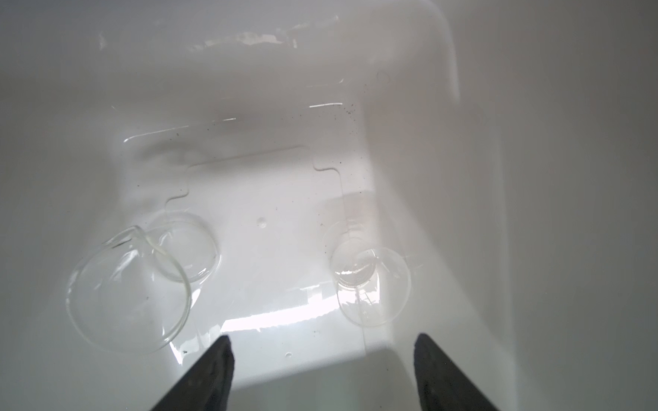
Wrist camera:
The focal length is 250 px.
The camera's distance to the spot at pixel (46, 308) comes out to 18.6 cm.
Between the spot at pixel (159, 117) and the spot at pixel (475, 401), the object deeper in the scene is the spot at pixel (159, 117).
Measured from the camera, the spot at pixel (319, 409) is 23.1 cm away.
